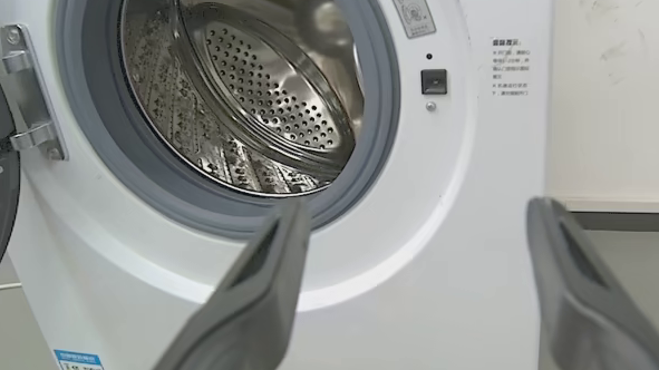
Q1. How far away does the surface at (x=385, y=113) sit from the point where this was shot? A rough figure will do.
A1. Approximately 0.49 meters

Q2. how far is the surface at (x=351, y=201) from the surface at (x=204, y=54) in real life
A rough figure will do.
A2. Approximately 0.50 meters

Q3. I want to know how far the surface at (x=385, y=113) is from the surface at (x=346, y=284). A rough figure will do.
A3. Approximately 0.19 meters

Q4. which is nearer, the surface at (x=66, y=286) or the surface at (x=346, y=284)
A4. The surface at (x=346, y=284)

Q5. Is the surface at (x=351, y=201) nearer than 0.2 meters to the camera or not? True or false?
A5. False

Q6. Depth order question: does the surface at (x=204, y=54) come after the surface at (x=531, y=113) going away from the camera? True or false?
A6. True

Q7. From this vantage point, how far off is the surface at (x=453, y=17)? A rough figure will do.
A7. Approximately 0.43 meters

